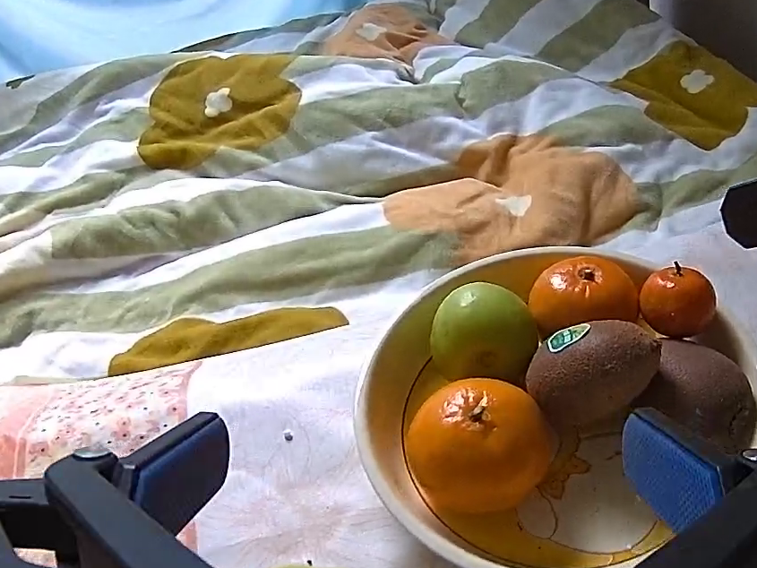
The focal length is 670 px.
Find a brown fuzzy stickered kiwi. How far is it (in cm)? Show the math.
Location: (587, 372)
Endpoints: (528, 390), (659, 350)
Size in the image = √((659 - 528)² + (390 - 350)²) = 137 px
True size ≈ 6.2 cm
Distance = focal length · true size / size in the image = 670 · 6.2 / 137 = 30.3 cm
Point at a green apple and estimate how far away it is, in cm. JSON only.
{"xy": [482, 331], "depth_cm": 31.6}
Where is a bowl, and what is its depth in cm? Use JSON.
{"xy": [577, 533], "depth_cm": 27.6}
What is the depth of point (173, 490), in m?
0.116
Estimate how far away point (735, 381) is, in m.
0.284
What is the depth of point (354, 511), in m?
0.303
